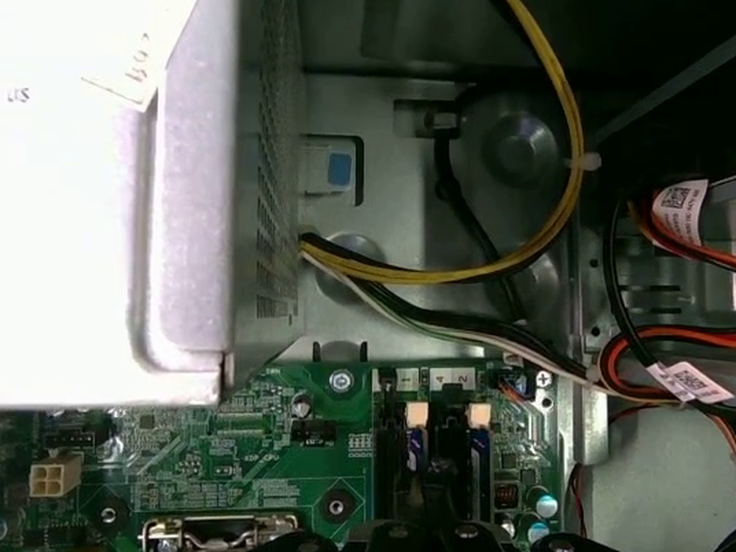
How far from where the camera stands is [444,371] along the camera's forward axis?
0.192 meters

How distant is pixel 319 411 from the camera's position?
7.44 inches

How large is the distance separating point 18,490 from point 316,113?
0.540 ft

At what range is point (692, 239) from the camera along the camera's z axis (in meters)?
0.141

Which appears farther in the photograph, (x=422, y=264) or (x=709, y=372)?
(x=422, y=264)

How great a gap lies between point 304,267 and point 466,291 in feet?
0.202

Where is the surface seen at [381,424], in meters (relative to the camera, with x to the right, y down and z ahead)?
(0.005, 0.051, 0.185)

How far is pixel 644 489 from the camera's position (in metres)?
0.213

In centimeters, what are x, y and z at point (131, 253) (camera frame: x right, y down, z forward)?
(-2.1, -0.2, 4.9)

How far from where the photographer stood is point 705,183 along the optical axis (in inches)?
5.45

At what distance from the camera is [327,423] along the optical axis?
184 millimetres

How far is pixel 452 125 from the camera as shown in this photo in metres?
0.205

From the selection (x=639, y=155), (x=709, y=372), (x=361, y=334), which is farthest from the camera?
(x=361, y=334)

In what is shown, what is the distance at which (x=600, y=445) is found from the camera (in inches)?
7.90

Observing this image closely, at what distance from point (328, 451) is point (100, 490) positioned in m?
0.076

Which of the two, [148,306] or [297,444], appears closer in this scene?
[148,306]

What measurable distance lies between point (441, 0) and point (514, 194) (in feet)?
0.269
